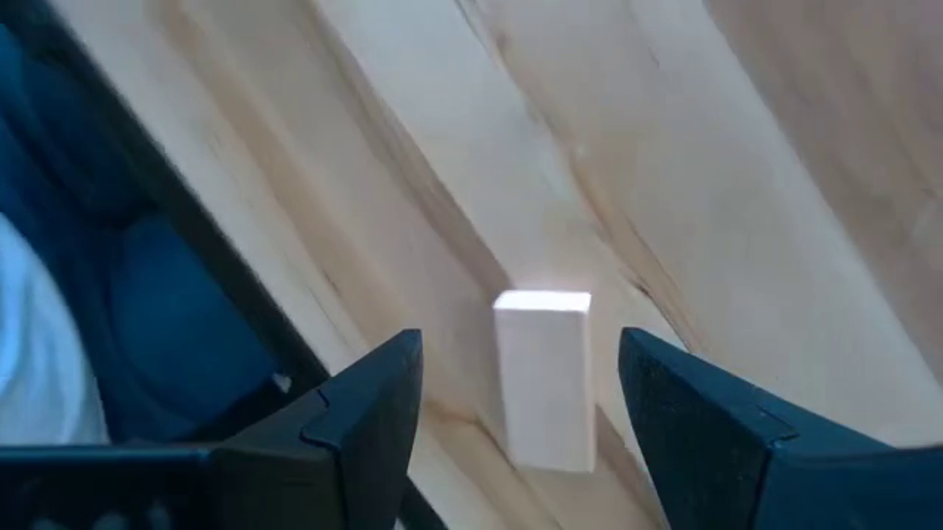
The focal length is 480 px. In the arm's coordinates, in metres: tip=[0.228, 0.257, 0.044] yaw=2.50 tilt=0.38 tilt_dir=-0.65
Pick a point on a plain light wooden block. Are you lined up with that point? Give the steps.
Plain light wooden block: at (538, 315)
Spot straight below the gripper: (573, 271)
Gap right in the image ≈ -0.008 m
Gap up in the image ≈ -0.012 m
Image right, in the arm's axes = (cos(yaw), sin(yaw)) = (cos(2.50), sin(2.50)) = (-0.801, 0.598)
Image up, in the arm's axes = (-sin(yaw), cos(yaw)) = (-0.598, -0.801)
Move = gap right × image right + gap up × image up = -0.008 × (-0.801, 0.598) + (-0.012) × (-0.598, -0.801) = (0.014, 0.005) m
Target = tip + move = (0.228, 0.257) + (0.014, 0.005) = (0.242, 0.262) m
Distance to move = √(0.014² + 0.005²) = 0.015 m
Lined up (within 0.02 m)? 0.015 < 0.02, so yes
